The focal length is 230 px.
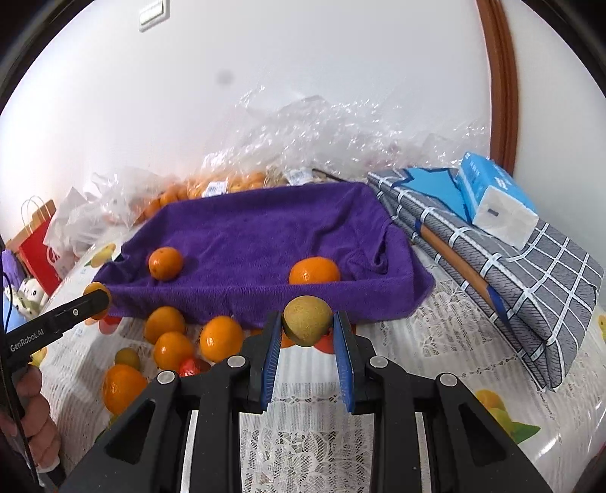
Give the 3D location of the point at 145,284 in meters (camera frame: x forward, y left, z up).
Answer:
(0.228, 0.193, -0.031)

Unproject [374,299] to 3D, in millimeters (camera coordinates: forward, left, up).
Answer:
(162, -48, -29)

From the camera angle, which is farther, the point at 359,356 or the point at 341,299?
the point at 341,299

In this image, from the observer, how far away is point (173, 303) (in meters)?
0.174

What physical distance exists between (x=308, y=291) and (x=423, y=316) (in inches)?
3.87

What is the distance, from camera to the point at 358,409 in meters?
0.065

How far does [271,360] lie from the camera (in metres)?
0.086

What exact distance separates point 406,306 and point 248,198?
26.8cm

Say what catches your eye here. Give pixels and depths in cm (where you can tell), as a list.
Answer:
- red fruit (193, 366): 13.2 cm
- blue tissue pack (496, 197): 18.8 cm
- small yellow-green fruit (308, 319): 11.2 cm
- folded checked cloth (511, 258)

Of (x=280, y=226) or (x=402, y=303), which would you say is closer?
(x=402, y=303)

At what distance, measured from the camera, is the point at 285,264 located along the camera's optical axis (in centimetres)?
23.6

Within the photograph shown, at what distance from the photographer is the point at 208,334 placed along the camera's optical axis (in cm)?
14.9

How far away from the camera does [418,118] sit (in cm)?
39.7

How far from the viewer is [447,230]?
0.621ft

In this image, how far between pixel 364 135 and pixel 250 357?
1.429ft

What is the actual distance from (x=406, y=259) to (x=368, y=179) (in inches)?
6.59

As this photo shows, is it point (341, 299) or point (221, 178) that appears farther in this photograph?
point (221, 178)

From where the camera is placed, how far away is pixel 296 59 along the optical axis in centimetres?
34.1
